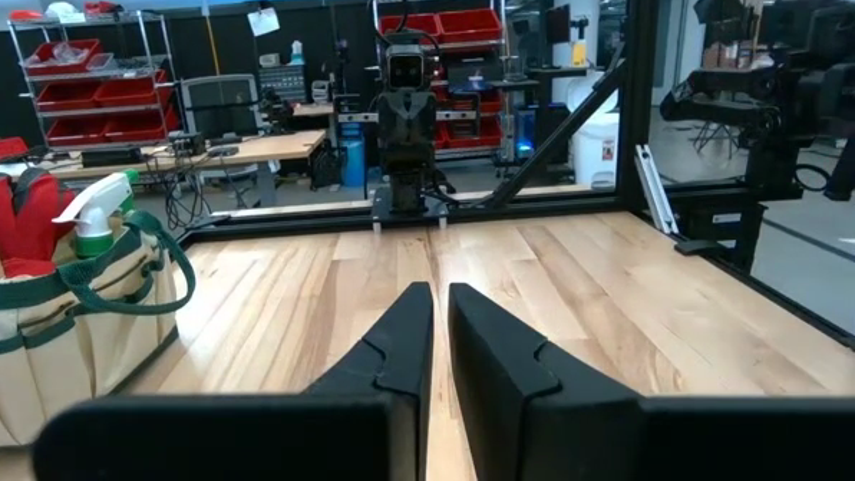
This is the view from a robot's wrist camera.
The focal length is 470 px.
Input: Tell me the distance from the camera to the gardening bag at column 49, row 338. [centimeters]
Output: 32.4 centimeters
Input: Which way is the gardening bag from the fingertips, left or right, and how far? [centimeters]
Output: left by 25.8 centimeters
